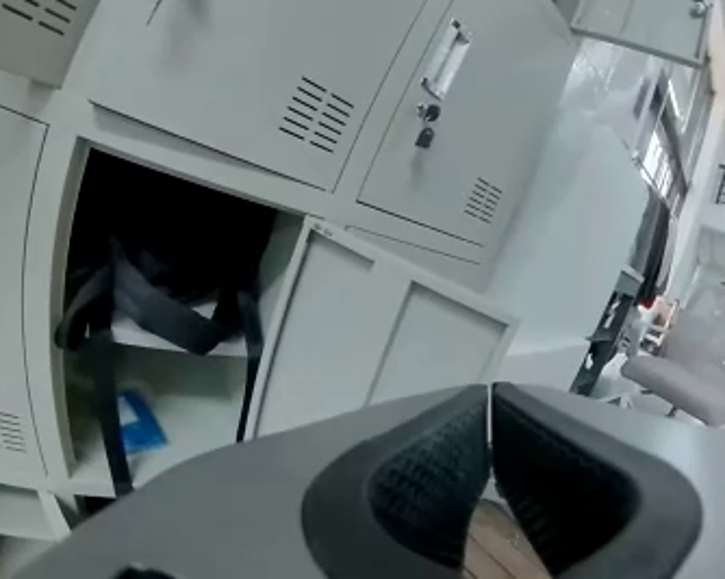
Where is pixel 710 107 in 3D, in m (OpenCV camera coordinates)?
(5.061, -2.718, 2.543)

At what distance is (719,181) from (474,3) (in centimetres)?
611.2

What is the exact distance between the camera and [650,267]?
1529 mm

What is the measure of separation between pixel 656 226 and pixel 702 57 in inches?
68.22

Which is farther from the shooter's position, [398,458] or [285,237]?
[285,237]

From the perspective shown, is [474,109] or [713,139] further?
[713,139]

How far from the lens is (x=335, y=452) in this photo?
82 mm

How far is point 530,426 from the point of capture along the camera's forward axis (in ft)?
0.268

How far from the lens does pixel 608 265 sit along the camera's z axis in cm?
70.8

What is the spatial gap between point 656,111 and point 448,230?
3128mm

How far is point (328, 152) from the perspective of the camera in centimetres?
35.6

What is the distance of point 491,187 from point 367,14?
316mm

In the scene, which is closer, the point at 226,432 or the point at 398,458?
the point at 398,458

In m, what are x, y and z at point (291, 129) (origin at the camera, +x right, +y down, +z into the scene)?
(-0.080, -0.160, 0.328)

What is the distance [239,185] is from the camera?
33.5cm

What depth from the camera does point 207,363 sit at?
2.282 feet

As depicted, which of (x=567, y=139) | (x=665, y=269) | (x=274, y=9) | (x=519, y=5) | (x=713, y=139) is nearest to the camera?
(x=274, y=9)

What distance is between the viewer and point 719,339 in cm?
81.6

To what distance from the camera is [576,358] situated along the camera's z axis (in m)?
0.782

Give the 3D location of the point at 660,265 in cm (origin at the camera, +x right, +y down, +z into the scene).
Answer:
(197.9, -9.2, 160.2)

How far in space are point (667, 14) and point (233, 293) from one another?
91.6 cm

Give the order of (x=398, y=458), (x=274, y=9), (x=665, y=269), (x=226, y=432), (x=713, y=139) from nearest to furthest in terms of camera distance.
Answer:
(x=398, y=458) → (x=274, y=9) → (x=226, y=432) → (x=665, y=269) → (x=713, y=139)

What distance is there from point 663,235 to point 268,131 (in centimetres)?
237.9
